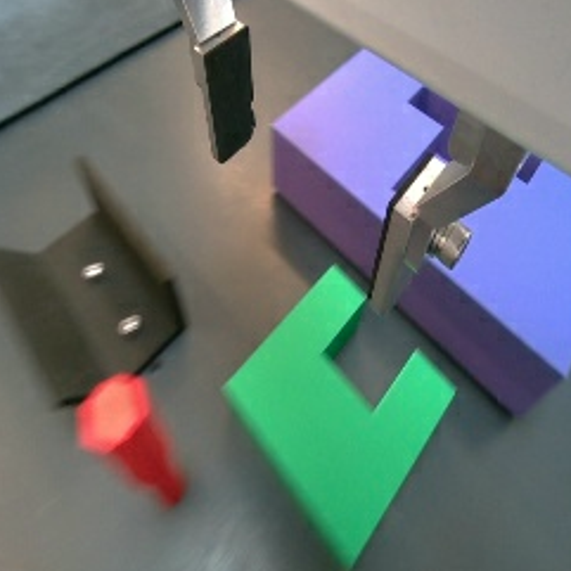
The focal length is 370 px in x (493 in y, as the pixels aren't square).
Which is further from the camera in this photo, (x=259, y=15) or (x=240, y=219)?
(x=259, y=15)

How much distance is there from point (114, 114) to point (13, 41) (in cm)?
10.9

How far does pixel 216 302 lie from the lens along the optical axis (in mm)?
282

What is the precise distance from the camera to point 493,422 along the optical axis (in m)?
0.247

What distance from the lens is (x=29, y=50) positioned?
36.8 centimetres

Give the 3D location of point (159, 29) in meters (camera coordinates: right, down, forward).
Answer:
(-0.150, -0.230, 0.436)

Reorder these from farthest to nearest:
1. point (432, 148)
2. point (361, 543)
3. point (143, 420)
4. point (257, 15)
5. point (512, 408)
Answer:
1. point (257, 15)
2. point (432, 148)
3. point (512, 408)
4. point (361, 543)
5. point (143, 420)

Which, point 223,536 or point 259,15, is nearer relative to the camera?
point 223,536

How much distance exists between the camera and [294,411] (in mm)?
216

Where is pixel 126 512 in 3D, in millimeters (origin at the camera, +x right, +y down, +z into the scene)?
(-94, 101, 217)

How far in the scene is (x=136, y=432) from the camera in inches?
5.58

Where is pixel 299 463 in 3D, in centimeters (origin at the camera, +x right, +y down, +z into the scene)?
(0.8, 7.3, 20.3)

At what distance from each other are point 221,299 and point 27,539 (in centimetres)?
16.0

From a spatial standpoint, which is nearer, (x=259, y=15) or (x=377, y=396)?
(x=377, y=396)

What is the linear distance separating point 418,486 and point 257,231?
187mm

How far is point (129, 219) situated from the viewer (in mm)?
250

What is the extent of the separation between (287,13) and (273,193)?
0.801ft

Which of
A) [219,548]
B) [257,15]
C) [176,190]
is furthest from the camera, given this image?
[257,15]

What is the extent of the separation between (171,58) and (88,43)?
0.285ft

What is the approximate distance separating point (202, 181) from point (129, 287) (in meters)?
0.103

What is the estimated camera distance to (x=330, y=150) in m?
0.279

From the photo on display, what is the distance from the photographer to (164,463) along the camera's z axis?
0.577 feet

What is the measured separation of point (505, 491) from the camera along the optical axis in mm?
228
